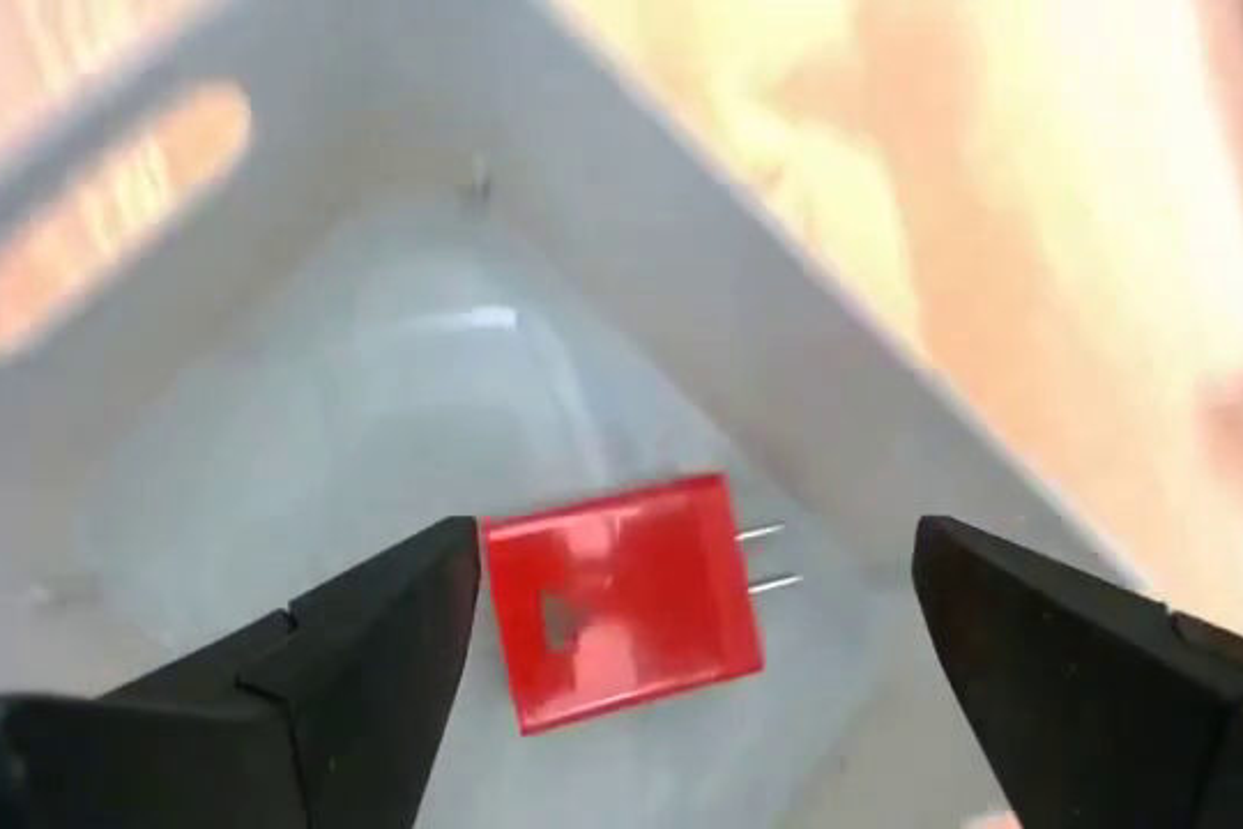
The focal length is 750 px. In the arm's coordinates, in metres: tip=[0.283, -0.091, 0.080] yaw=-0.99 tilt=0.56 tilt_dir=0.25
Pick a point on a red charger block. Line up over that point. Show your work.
Red charger block: pixel (615, 572)
Going straight down, the gripper lands at: (624, 544)
Offset right in the picture: about -0.002 m
Offset up in the picture: about -0.006 m
Picture right, in the arm's axes = (cos(yaw), sin(yaw)) = (cos(-0.99), sin(-0.99)) = (0.549, -0.836)
Picture up, in the arm's axes = (-sin(yaw), cos(yaw)) = (0.836, 0.549)
Move = offset right * picture right + offset up * picture up = -0.002 * (0.549, -0.836) + (-0.006) * (0.836, 0.549) = (-0.006, -0.002) m
New position = tip + move = (0.283, -0.091) + (-0.006, -0.002) = (0.277, -0.093) m
Length of the move = sqrt((-0.006)^2 + (-0.002)^2) = 0.006 m
Lined up before moving (within 0.02 m)? 0.006 < 0.02, so yes
